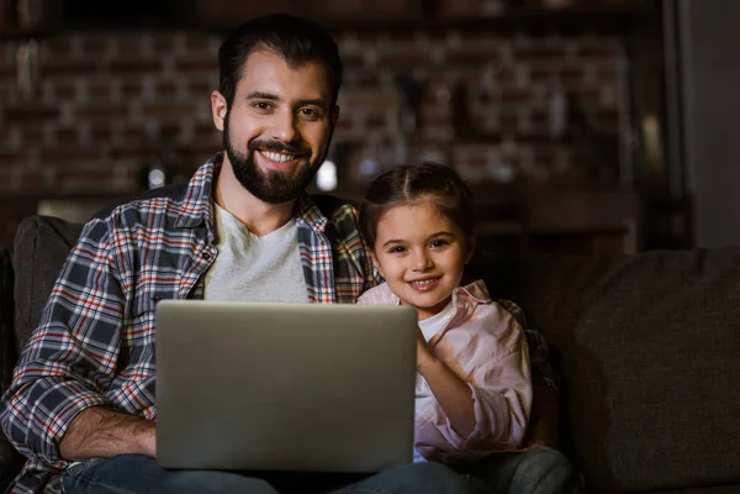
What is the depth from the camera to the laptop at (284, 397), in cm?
179.1
